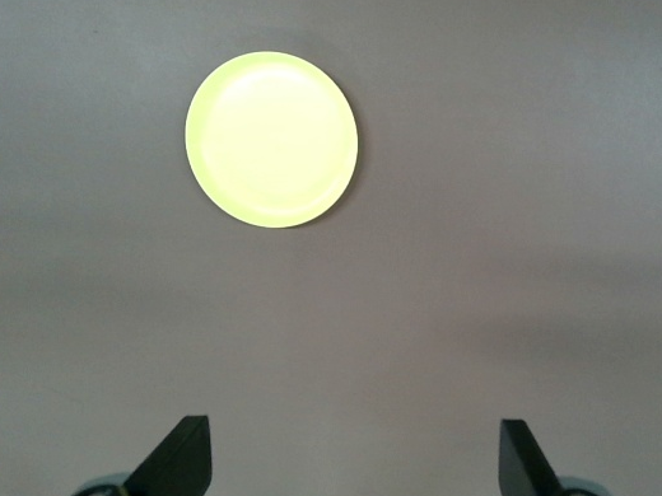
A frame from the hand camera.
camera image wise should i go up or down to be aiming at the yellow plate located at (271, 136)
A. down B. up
B
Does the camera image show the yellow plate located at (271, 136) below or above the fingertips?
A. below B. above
B
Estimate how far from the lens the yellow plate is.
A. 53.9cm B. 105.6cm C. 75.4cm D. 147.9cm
A
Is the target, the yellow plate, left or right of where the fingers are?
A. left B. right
A
